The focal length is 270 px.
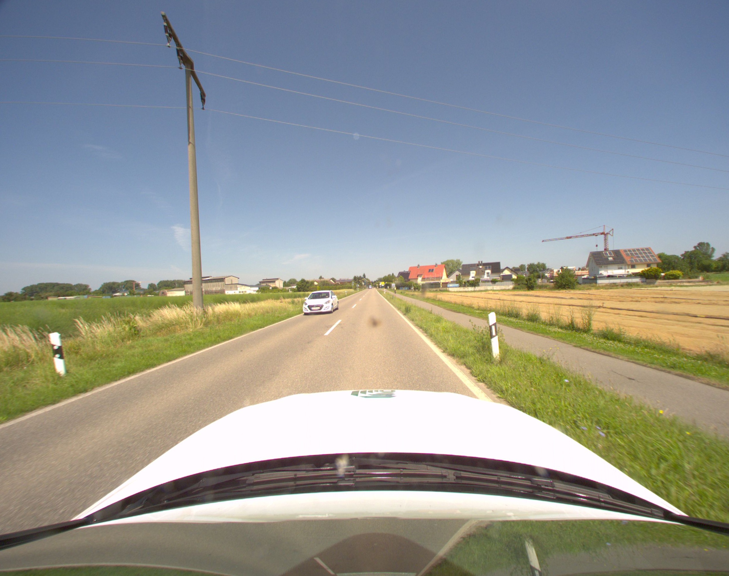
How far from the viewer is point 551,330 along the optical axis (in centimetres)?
1040

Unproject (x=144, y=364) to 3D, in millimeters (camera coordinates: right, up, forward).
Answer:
(-4842, -1649, 5860)

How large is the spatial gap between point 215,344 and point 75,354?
3.67 meters

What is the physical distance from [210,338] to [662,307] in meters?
28.6

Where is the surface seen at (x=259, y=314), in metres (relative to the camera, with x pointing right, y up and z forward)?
(-6.55, -1.63, 16.21)

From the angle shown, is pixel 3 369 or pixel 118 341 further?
pixel 118 341

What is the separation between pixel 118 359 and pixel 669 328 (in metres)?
18.7

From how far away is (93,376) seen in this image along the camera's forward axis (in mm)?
5041

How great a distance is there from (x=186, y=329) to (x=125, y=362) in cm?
482

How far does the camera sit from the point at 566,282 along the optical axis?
7995 cm

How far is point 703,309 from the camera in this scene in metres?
17.3

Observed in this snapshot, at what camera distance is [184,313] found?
11.8 m

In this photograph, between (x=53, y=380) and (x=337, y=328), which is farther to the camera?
(x=337, y=328)

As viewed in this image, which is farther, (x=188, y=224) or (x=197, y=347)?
(x=188, y=224)

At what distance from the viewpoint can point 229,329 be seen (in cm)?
1083

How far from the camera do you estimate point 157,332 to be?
1020 cm

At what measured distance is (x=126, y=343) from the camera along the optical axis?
349 inches

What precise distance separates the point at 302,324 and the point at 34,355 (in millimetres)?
7405

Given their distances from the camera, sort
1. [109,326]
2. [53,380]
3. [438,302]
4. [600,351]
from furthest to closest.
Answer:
[438,302] → [109,326] → [600,351] → [53,380]

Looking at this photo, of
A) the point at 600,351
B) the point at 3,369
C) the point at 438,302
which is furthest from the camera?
the point at 438,302

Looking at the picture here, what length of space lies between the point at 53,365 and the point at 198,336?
376 cm

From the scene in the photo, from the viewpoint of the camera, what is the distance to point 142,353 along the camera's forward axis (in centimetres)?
718

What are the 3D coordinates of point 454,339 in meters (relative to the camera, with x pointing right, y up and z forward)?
(2.13, -1.30, 6.82)
